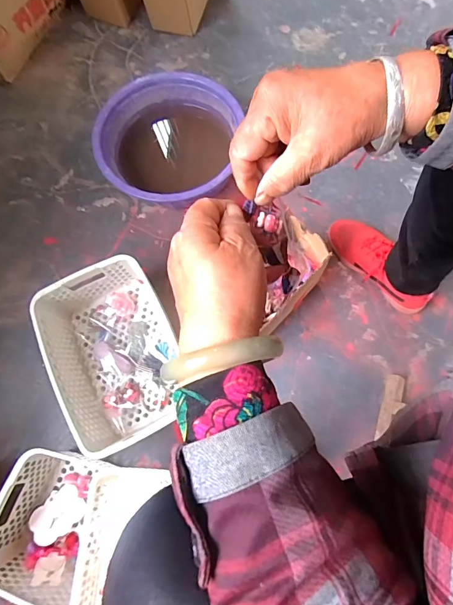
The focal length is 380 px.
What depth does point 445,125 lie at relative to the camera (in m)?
0.225

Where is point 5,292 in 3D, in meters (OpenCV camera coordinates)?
(-0.432, -0.023, 0.833)

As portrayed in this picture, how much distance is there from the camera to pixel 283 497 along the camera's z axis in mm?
199

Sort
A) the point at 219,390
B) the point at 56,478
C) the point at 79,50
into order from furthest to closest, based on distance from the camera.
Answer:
1. the point at 79,50
2. the point at 56,478
3. the point at 219,390

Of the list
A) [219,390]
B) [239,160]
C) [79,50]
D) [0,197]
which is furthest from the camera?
[79,50]

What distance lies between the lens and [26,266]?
0.847 metres

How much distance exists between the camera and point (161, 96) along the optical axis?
828 mm

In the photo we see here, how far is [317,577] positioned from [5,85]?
1.174 metres

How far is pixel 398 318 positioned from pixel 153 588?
0.631 meters

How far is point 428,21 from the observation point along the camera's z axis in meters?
0.918

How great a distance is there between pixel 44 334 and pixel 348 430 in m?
0.555

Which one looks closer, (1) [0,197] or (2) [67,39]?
(1) [0,197]

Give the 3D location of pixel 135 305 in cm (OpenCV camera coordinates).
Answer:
(-16.9, 0.3, 77.7)

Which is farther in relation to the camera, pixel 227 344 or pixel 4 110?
pixel 4 110

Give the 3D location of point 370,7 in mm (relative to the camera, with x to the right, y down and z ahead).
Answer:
(385, -781, 936)

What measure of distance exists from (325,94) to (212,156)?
680 mm

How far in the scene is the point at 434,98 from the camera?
0.708 ft

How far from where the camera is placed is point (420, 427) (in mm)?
311

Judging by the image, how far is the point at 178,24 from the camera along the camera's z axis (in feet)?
3.094

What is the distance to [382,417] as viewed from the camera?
663mm

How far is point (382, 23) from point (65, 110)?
2.709ft

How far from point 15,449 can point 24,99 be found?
0.783 m

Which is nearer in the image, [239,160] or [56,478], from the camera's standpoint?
[239,160]
